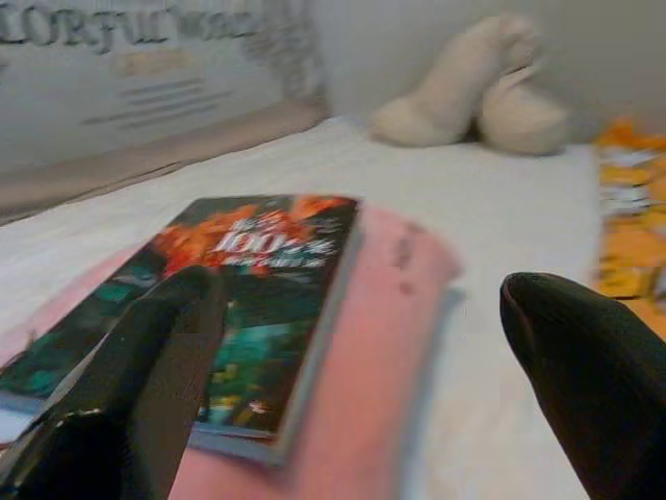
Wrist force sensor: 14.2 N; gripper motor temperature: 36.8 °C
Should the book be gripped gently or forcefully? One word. Gently
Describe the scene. A book with a dark, colourful cover lies on something pink and soft, on a white surface like a bed. Behind it are a grey item with printed lettering and a beige, soft-looking object, with something orange and yellow at the right. Two dark gripper fingers reach in from the lower edges.
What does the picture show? A robot gripper's view of a book resting on a pink item on a white surface.
How much distance separates the camera from the book near (250, 303) (centimetres)? roughly 22.8 cm
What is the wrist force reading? The wrist force sensor reads 14.2 N.
